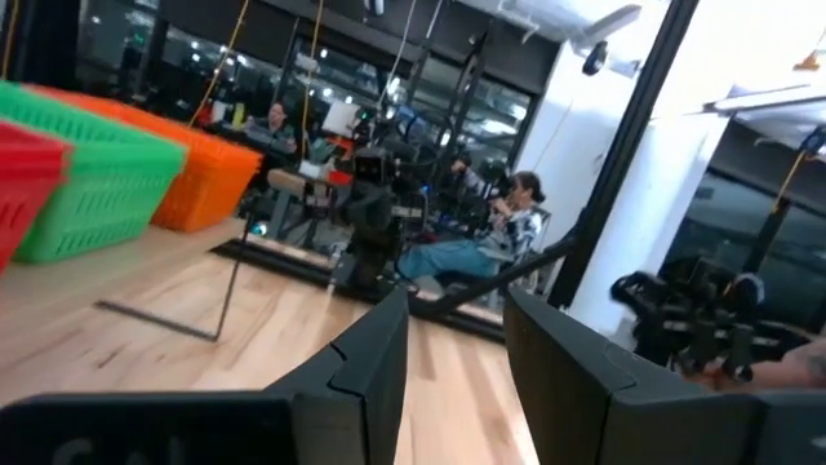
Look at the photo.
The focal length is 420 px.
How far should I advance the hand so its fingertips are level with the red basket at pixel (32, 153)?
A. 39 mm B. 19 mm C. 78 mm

C

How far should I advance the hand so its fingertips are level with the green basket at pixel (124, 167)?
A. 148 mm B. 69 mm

A

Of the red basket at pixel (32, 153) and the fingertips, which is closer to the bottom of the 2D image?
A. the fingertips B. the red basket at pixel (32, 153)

A

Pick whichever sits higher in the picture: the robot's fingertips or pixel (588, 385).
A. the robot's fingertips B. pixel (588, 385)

A

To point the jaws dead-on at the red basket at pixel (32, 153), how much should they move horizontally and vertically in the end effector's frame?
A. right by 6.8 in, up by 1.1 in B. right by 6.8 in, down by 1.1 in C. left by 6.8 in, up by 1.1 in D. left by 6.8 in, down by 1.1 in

C

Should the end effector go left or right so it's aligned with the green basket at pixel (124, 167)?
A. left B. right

A

